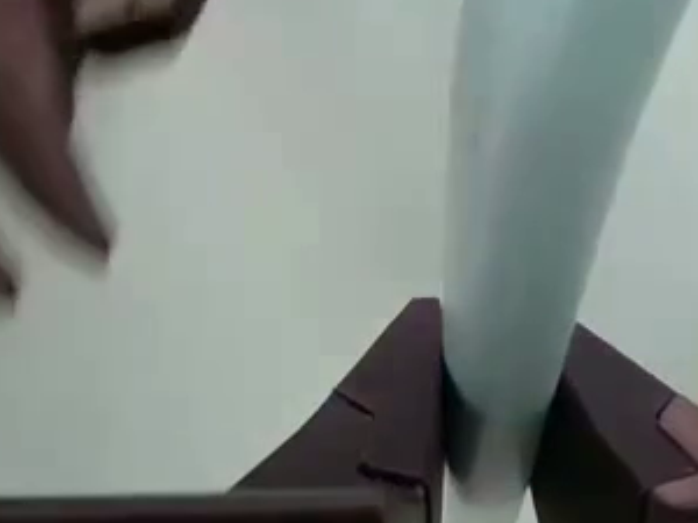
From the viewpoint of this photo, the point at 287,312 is 15.5 in away.
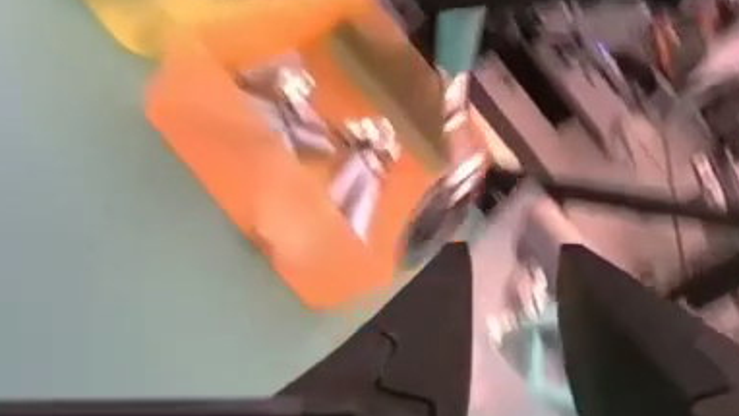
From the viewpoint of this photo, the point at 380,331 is 2.9 in away.
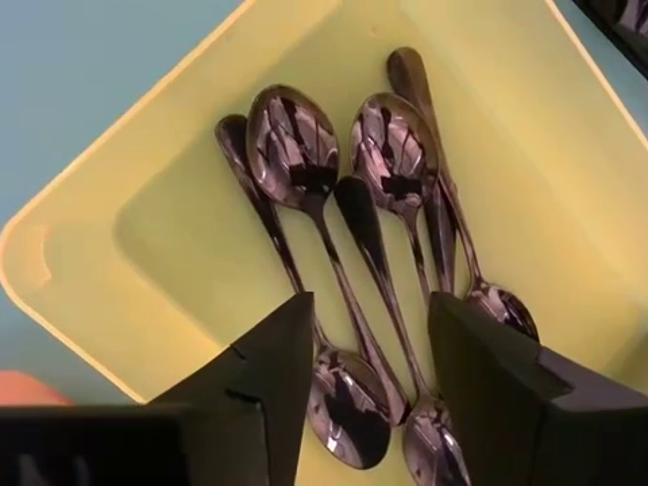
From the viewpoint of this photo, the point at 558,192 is 8.0 in away.
